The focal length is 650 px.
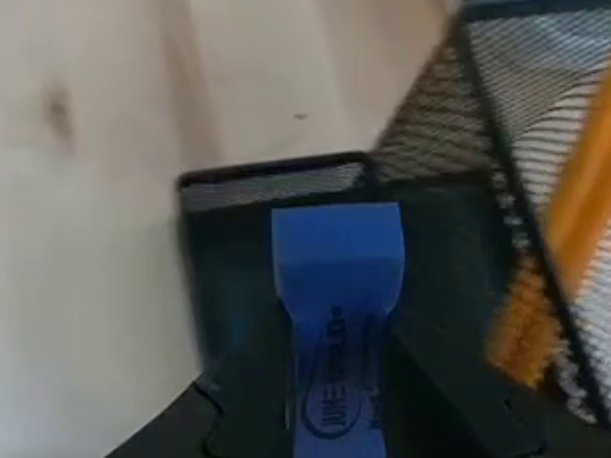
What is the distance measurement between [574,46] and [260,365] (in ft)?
0.332

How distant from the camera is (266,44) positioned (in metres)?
0.222

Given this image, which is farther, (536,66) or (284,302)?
(536,66)

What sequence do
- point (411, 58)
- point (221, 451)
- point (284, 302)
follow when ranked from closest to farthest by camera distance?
point (221, 451), point (284, 302), point (411, 58)

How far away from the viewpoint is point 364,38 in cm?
23.1

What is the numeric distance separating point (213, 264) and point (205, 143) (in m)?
0.043

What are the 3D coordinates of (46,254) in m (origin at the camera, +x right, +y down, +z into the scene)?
(-0.075, 0.007, 0.185)

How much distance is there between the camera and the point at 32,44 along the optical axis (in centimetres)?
20.5

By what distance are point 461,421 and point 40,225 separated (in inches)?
5.99

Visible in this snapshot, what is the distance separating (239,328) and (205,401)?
11.3 cm

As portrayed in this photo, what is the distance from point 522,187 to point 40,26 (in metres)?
0.167

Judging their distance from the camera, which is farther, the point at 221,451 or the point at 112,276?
the point at 112,276

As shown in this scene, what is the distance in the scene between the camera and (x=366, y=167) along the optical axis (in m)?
0.177

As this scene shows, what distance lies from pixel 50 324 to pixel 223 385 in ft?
0.401

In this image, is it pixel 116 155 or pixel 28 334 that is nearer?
pixel 28 334

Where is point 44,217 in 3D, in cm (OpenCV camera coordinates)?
(-7.7, -0.4, 18.8)

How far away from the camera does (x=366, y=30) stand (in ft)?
0.762

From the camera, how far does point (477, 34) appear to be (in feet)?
0.407

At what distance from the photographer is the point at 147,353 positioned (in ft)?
0.596

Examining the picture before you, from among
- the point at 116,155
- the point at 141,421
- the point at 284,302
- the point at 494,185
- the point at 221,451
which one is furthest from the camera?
the point at 116,155

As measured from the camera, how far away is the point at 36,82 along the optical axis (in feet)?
0.660

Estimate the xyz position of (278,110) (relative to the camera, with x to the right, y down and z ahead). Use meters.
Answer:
(-0.009, -0.040, 0.215)

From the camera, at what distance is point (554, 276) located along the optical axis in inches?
4.38
